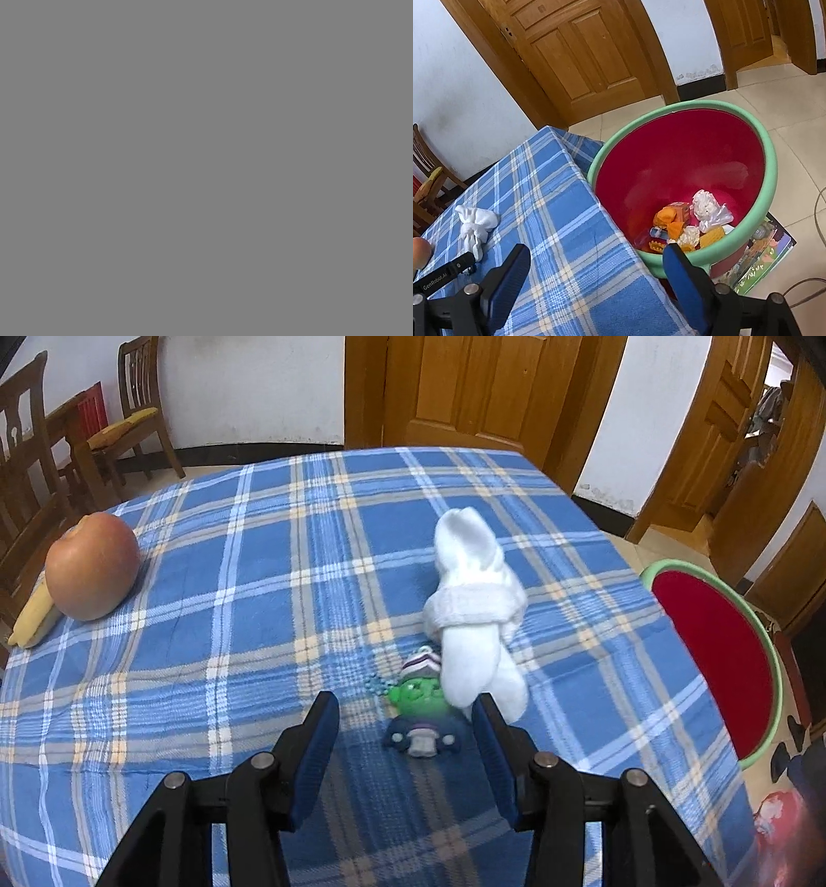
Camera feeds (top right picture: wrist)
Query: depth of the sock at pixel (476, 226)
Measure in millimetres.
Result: 236 millimetres
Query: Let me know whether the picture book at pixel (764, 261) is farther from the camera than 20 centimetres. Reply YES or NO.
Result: YES
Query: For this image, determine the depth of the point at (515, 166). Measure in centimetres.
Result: 37.7 centimetres
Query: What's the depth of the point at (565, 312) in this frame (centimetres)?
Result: 14.6 centimetres
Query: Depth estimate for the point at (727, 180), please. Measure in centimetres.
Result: 37.3 centimetres
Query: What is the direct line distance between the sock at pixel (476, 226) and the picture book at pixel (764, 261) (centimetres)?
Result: 51.7 centimetres
